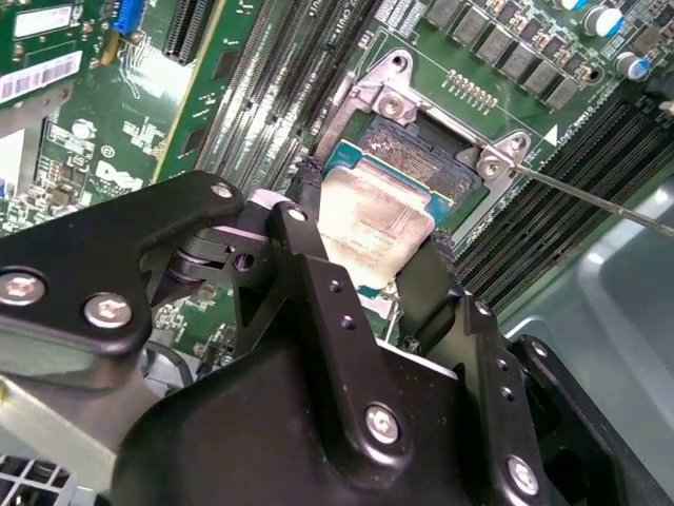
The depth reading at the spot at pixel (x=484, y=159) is 6.3 in.
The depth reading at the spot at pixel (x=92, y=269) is 2.6 in.
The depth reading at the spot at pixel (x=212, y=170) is 6.6 in.
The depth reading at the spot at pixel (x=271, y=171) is 6.7 in.
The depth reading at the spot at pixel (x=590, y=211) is 6.9 in.
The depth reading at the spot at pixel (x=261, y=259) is 4.2 in.
